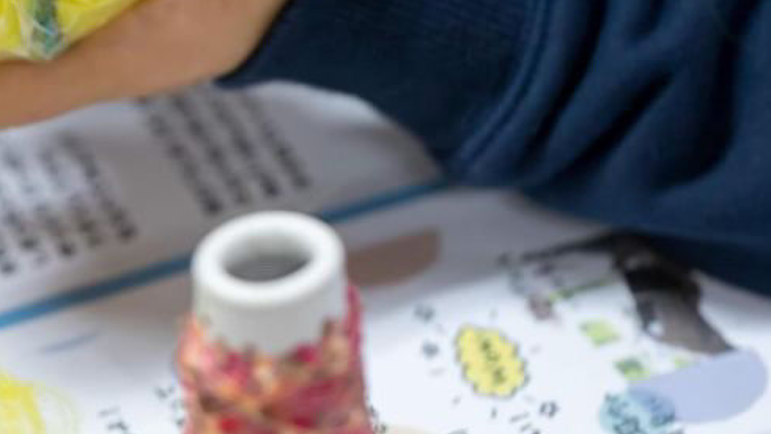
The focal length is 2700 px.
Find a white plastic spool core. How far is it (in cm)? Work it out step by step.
Position in the image: (269, 282)
Edges: (192, 304), (343, 261)
Apparent size = sqrt((343 - 192)^2 + (304 - 261)^2) = 157 px
True size ≈ 3.0 cm
Distance from the camera = focal length * true size / apparent size = 2700 * 3.0 / 157 = 51.6 cm
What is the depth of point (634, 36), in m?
0.693
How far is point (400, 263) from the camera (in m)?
0.694
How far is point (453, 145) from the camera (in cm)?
70.4
